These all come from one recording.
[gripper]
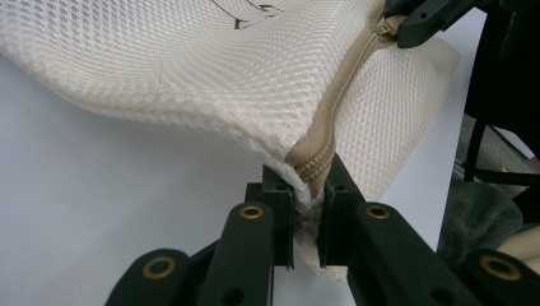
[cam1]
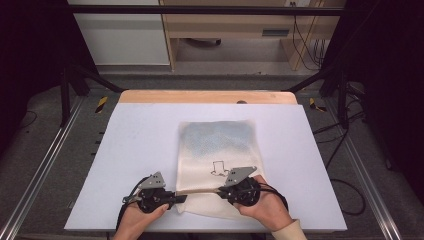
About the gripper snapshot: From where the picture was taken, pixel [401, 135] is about 7 inches away.
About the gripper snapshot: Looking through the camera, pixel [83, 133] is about 7 inches away.
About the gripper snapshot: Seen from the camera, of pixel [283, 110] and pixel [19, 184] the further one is pixel [19, 184].
